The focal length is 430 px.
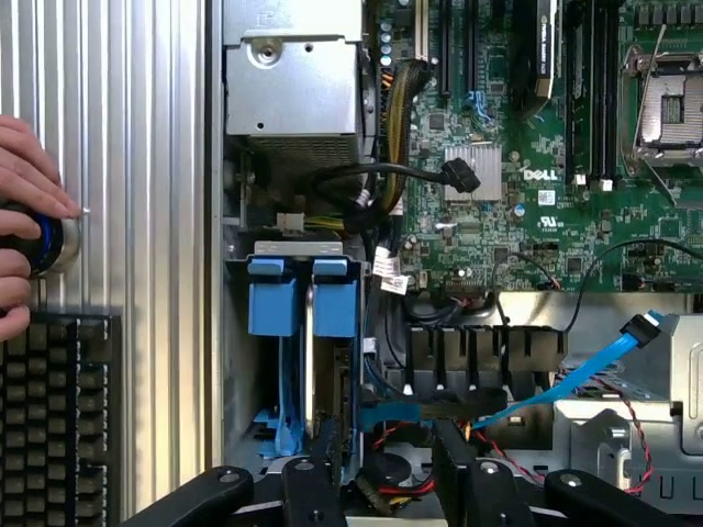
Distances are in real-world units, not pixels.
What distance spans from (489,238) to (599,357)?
140 millimetres

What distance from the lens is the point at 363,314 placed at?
0.235 meters

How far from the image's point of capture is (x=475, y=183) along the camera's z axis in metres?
0.283

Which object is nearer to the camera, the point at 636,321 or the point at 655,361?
the point at 636,321

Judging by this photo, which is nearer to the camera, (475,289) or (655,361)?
(655,361)

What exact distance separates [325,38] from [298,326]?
143 millimetres

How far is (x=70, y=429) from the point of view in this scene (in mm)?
355

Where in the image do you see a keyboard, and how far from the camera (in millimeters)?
[57, 417], 354 millimeters

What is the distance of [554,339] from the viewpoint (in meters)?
0.273

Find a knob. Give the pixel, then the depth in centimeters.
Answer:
(51, 242), 36.1 centimeters

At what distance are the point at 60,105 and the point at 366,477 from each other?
0.406 m

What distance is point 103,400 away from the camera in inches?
14.22

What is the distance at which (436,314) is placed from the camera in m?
0.339

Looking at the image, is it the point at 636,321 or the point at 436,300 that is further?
the point at 436,300

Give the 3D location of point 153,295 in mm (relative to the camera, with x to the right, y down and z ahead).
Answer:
(-176, 24, 384)

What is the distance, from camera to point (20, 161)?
329mm

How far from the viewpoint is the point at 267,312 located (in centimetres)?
21.8

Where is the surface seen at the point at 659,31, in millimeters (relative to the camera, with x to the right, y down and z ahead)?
(243, -187, 336)

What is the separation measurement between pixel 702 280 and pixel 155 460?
486mm
